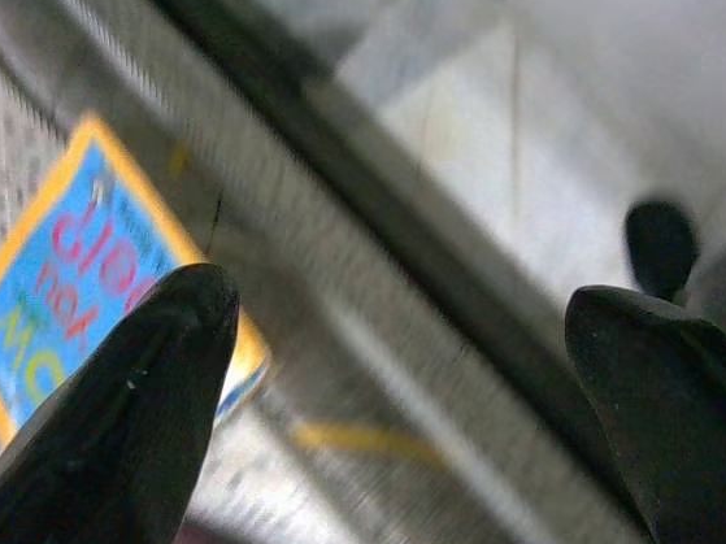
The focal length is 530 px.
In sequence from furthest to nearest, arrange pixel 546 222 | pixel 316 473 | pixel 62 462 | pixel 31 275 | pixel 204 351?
pixel 546 222 → pixel 31 275 → pixel 316 473 → pixel 204 351 → pixel 62 462

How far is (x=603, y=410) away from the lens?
0.09 m

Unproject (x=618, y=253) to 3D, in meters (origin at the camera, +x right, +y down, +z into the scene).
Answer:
(0.301, -0.021, 0.614)

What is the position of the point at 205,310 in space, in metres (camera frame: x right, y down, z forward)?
(-0.025, 0.006, 0.085)

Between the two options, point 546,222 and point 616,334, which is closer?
point 616,334

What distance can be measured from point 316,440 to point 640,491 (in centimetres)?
12.9

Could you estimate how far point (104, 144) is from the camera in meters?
0.20

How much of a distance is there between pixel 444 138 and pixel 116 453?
2.154 ft

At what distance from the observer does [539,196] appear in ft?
2.11

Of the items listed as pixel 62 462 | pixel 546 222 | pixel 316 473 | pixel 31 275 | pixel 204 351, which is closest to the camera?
pixel 62 462

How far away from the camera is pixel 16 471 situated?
5.7 cm

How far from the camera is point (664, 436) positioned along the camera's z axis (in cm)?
7.3

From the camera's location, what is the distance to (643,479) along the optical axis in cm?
7.8

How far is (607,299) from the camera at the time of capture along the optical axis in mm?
91

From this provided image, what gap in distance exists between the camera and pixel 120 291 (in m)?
0.20

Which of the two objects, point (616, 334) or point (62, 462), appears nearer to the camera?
point (62, 462)

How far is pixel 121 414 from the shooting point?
6.1 centimetres

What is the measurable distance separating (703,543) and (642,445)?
14 mm

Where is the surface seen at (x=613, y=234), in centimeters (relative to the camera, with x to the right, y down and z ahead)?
(29.7, -4.4, 61.8)

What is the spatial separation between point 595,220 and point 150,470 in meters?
0.64

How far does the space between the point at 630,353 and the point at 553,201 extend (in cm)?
59.7

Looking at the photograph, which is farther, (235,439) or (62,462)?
(235,439)
